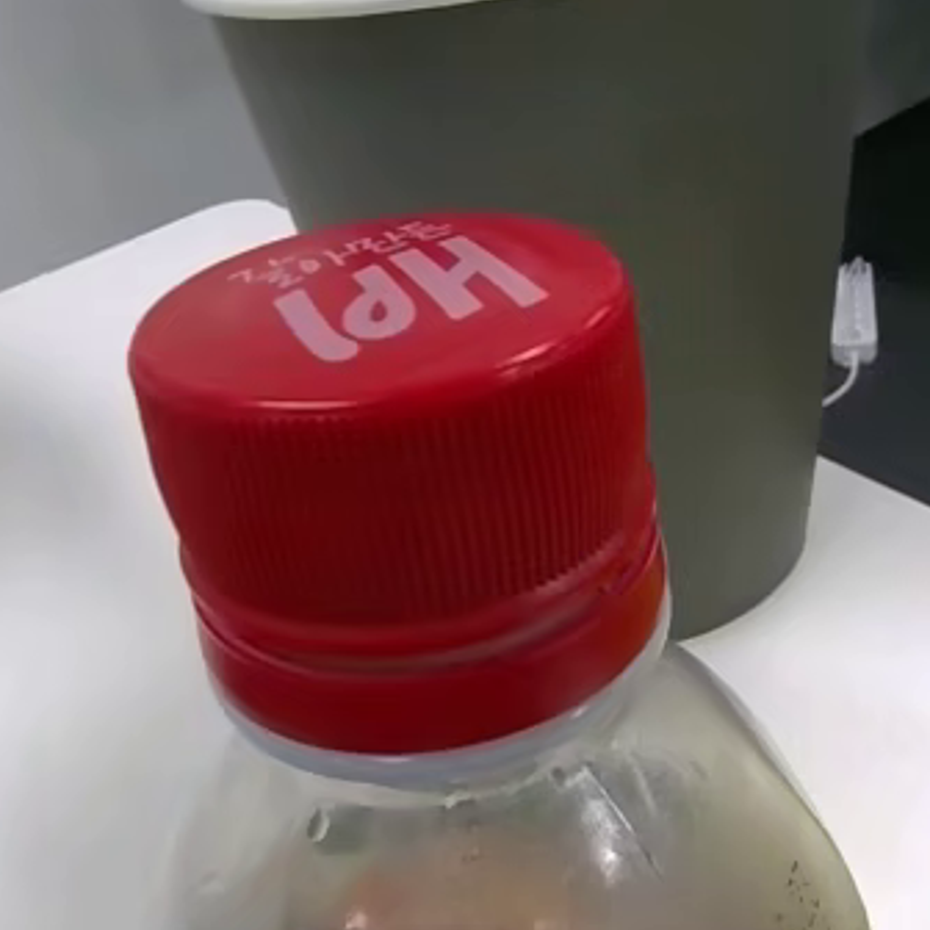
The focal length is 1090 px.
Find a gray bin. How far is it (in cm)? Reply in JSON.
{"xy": [590, 178], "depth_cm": 27.4}
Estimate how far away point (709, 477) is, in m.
0.356
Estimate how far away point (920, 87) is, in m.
2.629
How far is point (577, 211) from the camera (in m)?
0.281
